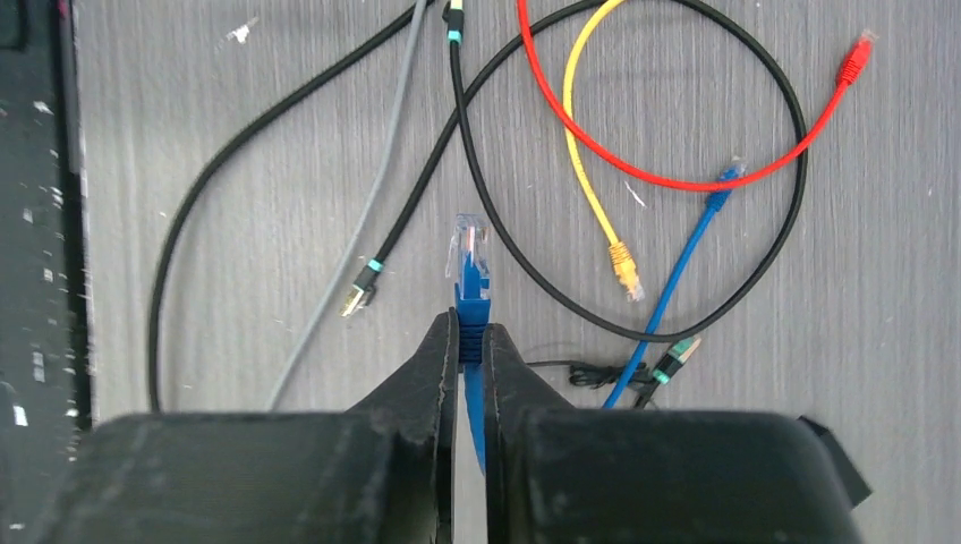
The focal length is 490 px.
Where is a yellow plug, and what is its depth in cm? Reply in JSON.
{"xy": [622, 261], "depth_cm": 35.0}
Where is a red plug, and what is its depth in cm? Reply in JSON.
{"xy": [856, 61], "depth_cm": 37.7}
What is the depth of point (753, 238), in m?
0.379
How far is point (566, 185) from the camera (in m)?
0.357
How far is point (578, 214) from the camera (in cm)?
35.9
